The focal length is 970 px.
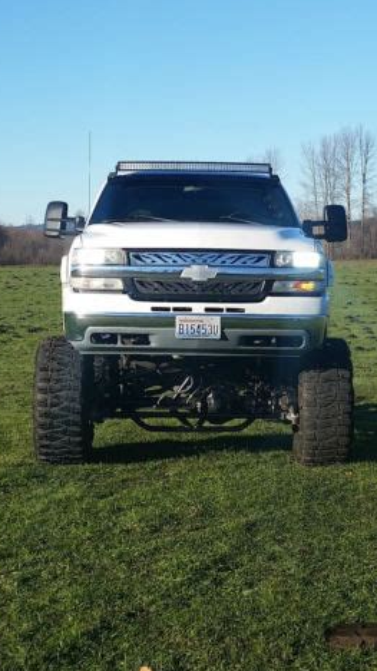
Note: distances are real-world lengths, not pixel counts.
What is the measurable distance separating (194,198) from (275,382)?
169cm

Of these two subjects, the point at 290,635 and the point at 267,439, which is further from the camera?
the point at 267,439

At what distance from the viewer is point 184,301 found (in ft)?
21.8

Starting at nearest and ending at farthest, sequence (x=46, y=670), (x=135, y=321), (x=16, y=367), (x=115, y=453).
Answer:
(x=46, y=670)
(x=135, y=321)
(x=115, y=453)
(x=16, y=367)

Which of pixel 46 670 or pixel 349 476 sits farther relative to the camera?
pixel 349 476

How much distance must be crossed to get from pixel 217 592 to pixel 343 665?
95cm

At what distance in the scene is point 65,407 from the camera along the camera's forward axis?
7.13 metres

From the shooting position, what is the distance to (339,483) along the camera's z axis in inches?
270

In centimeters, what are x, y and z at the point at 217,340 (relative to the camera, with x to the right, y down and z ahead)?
(20, 3, 666)

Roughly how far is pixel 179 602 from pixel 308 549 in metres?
1.07

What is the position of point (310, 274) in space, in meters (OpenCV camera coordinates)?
(0.85, -0.42, 6.75)

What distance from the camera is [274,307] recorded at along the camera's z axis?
6.68 meters

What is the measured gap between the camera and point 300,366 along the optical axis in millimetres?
7278

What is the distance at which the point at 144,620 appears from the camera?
4.27 m

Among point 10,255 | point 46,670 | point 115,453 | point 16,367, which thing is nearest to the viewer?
point 46,670

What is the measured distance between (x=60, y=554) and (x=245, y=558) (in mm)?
994

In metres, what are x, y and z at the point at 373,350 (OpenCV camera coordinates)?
(3.27, 0.27, 17.18)

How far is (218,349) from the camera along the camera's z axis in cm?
668

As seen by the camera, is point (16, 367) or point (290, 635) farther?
point (16, 367)

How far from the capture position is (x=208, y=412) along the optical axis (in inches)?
286

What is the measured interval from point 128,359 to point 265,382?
1054 mm

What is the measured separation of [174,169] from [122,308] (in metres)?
1.97

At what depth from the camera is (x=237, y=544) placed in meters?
5.42
